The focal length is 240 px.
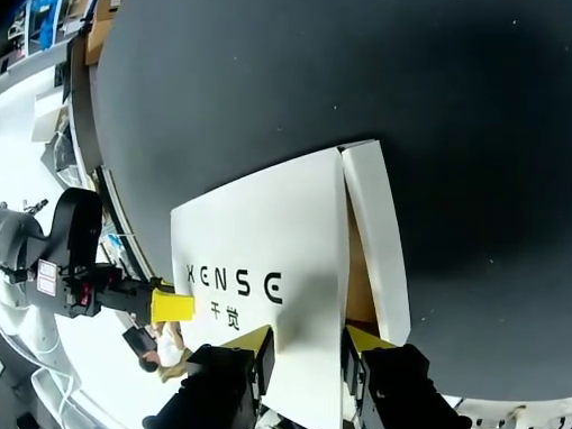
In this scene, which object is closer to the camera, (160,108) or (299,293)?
(299,293)

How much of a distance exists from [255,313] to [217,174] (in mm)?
139

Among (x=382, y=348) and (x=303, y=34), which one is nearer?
(x=382, y=348)

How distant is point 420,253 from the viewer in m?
0.123

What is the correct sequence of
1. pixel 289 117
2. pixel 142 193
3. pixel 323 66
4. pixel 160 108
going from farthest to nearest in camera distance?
pixel 142 193 > pixel 160 108 > pixel 289 117 > pixel 323 66

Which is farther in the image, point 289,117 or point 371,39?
point 289,117

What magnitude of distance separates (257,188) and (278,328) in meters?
0.074

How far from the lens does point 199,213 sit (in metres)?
0.177

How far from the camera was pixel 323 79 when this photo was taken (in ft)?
0.394

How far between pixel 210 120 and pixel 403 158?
0.532 ft

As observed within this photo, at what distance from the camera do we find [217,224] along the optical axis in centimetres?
15.5

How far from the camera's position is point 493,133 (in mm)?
74

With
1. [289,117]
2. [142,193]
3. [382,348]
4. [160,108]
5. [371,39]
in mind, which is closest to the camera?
[382,348]

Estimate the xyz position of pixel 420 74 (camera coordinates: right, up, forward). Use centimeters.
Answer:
(6.3, 7.1, 8.7)

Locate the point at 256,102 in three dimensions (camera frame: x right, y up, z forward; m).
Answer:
(-0.022, 0.080, 0.156)

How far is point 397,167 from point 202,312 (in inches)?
6.94

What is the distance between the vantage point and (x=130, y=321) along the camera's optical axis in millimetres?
2367

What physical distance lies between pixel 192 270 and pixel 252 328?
86 mm

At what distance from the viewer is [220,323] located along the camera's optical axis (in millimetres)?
153

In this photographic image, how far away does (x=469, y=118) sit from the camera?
0.081 meters

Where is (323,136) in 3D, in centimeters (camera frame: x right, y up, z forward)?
(2.2, 4.7, 13.6)

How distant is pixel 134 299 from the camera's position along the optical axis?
0.146m

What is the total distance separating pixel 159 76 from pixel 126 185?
34.9cm
